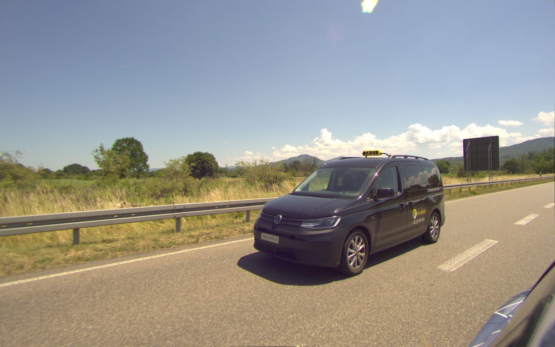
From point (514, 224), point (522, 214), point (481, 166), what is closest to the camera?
point (514, 224)

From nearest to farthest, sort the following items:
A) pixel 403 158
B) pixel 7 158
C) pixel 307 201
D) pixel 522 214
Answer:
pixel 307 201 < pixel 403 158 < pixel 522 214 < pixel 7 158

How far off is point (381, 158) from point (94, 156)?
40062 millimetres

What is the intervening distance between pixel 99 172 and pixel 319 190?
37.9 metres

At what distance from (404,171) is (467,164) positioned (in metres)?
33.1

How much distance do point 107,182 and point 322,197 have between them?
36.8m

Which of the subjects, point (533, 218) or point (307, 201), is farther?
point (533, 218)

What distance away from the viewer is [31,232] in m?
4.96

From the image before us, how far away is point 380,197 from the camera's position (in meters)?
4.79

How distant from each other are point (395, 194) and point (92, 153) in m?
41.2

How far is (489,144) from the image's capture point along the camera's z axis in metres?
30.5

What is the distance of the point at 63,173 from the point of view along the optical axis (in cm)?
2630

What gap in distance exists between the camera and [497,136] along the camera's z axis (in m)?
29.9

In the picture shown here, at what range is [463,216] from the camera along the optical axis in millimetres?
9333

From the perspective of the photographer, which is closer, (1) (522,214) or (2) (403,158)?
(2) (403,158)

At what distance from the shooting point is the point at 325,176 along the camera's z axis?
6093mm

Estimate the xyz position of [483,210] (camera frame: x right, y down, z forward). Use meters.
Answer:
(7.90, 1.46, 10.82)

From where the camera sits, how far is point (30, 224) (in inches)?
196

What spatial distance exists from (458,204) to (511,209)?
81.0 inches

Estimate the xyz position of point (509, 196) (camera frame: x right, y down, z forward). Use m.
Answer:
(13.61, 1.47, 16.58)

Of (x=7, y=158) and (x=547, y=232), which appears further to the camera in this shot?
(x=7, y=158)

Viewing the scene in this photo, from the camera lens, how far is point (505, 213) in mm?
10020

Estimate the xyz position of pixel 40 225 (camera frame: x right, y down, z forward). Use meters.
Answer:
(-4.10, 0.94, 5.04)
